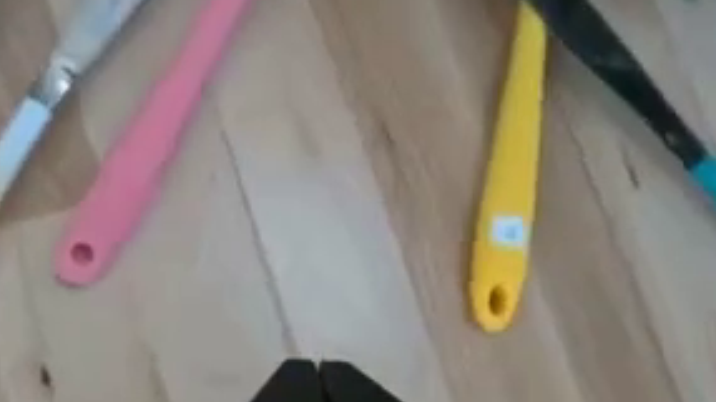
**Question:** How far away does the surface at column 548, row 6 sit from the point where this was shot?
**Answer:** 30.2 cm

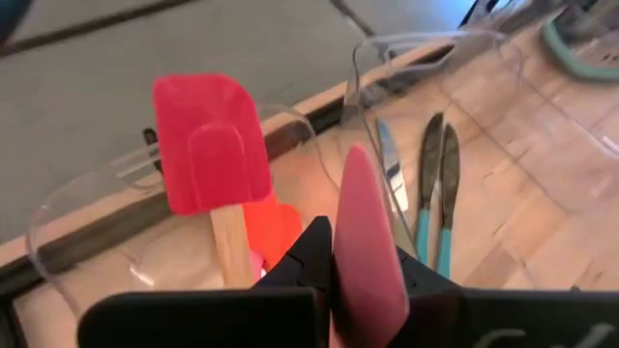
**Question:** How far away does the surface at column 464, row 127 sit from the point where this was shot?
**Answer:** 37.0 cm

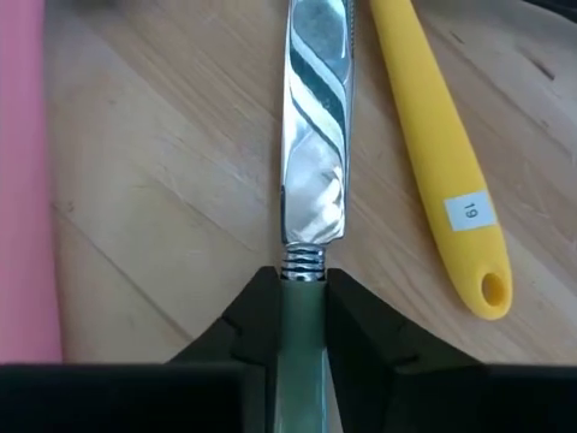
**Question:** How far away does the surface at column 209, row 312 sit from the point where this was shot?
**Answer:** 9.8 cm

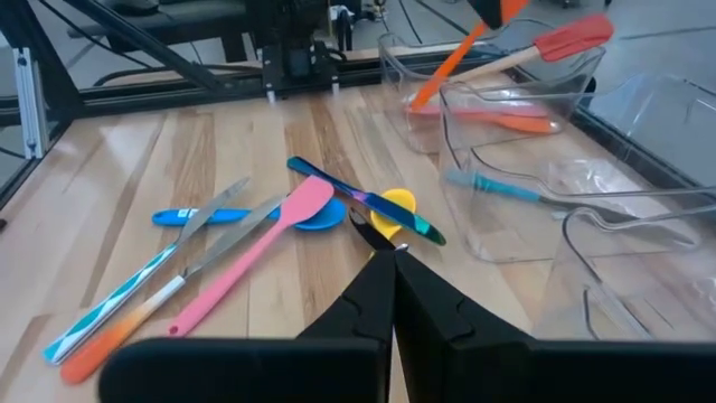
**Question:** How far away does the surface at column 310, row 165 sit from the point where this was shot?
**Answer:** 44.2 cm

